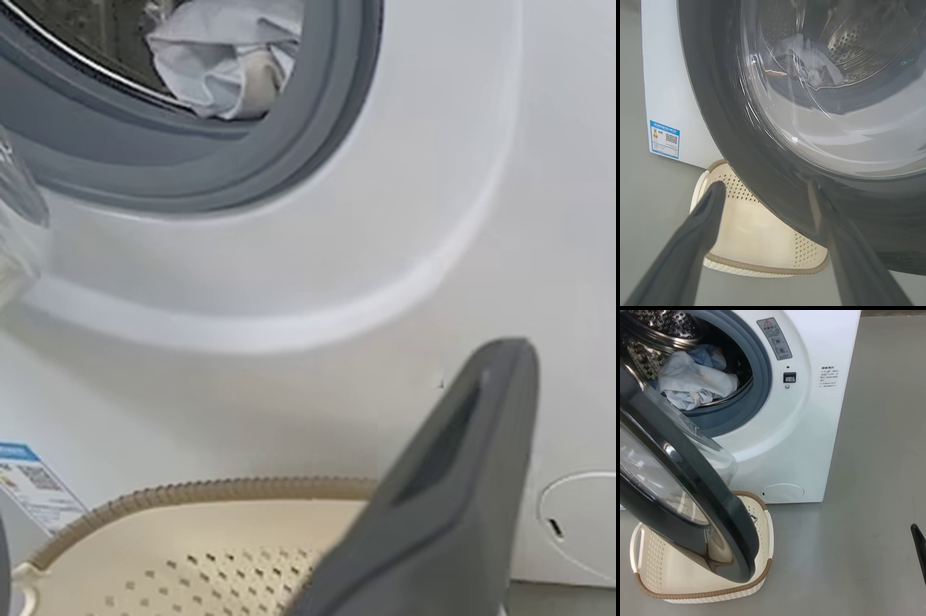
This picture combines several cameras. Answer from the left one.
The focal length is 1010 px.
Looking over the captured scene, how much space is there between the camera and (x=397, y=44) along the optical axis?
1.325ft

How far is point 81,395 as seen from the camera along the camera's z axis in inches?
25.80

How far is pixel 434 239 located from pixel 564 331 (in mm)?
71

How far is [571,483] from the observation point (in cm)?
50.2

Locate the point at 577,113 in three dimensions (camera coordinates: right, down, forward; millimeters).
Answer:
(94, -70, 358)

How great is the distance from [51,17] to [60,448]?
0.856 ft

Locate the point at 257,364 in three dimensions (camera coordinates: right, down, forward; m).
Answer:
(-0.021, 0.028, 0.554)

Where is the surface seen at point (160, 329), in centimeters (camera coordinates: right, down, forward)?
(-6.8, 1.0, 58.0)

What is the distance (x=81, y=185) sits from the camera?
55.6cm

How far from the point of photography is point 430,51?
396 millimetres

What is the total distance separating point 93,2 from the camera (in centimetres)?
62.6

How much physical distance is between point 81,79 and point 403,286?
214mm

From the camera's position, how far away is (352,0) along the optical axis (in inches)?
15.55

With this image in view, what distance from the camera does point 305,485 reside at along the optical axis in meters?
0.571

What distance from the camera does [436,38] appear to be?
0.390 meters
